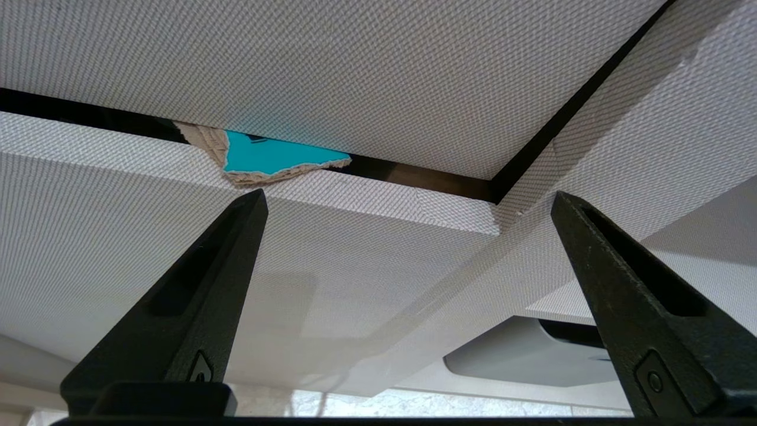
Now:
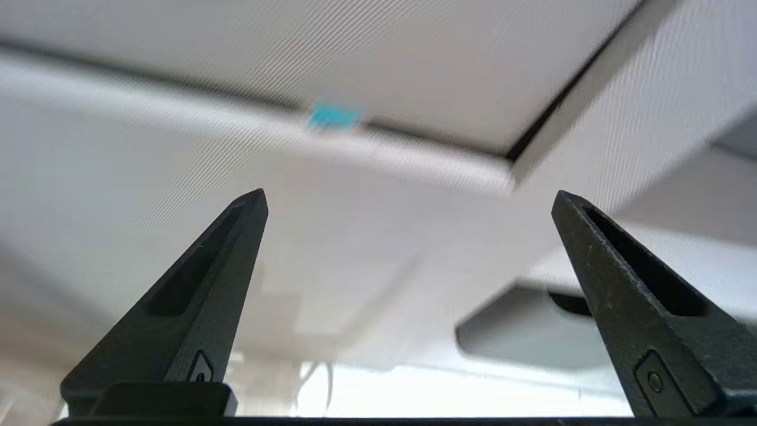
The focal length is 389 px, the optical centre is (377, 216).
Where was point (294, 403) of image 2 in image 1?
out of view
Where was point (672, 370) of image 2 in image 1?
on the gripper
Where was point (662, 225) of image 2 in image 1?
[659, 245]
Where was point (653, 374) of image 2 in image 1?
on the gripper
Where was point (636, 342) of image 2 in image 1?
on the gripper
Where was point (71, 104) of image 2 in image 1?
out of view
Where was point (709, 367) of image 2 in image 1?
on the gripper
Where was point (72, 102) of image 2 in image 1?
out of view
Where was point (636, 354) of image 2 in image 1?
on the gripper
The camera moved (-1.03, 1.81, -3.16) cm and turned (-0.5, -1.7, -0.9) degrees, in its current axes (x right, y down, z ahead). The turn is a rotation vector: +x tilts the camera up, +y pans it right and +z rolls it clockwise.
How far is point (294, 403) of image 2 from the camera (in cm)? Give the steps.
Match in image 1: out of view, so can't triangulate
Depth ≈ 62.8 cm
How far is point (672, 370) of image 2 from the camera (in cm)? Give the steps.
Match in image 1: it moves with the camera, so can't triangulate
Depth ≈ 7.2 cm
